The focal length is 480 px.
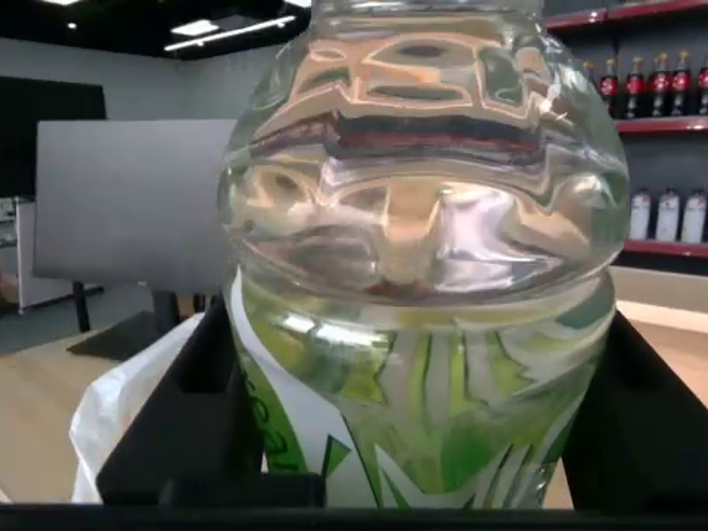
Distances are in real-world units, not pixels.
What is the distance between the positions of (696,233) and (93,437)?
2010 millimetres

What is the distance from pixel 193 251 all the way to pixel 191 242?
1.6cm

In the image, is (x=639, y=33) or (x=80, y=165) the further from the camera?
(x=639, y=33)

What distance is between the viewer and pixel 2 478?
0.524 m

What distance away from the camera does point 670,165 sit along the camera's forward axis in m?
1.872

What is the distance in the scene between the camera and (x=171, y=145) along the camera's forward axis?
82.2 cm

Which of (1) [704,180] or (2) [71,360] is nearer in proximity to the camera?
(2) [71,360]

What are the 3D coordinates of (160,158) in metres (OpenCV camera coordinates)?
(-0.331, -0.183, 0.835)

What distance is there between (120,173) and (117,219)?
0.269 ft

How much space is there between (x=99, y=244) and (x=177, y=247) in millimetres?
189

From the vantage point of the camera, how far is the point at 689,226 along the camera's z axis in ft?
5.722

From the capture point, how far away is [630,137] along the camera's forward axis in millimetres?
1914

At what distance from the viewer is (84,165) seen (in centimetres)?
89.2

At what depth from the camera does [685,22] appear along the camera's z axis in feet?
5.408

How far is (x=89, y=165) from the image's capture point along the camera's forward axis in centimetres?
88.8

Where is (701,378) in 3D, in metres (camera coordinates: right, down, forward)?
(0.394, 0.128, 0.530)

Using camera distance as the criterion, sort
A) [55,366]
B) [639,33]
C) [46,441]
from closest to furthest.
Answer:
[46,441], [55,366], [639,33]

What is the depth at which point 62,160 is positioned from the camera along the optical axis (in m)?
0.906

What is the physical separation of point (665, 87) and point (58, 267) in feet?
6.493

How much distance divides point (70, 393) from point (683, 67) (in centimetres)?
207.3

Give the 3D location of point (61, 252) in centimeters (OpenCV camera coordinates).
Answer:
(-55.7, -2.4, 93.2)

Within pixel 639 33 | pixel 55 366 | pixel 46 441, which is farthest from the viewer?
pixel 639 33

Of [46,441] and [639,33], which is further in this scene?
[639,33]
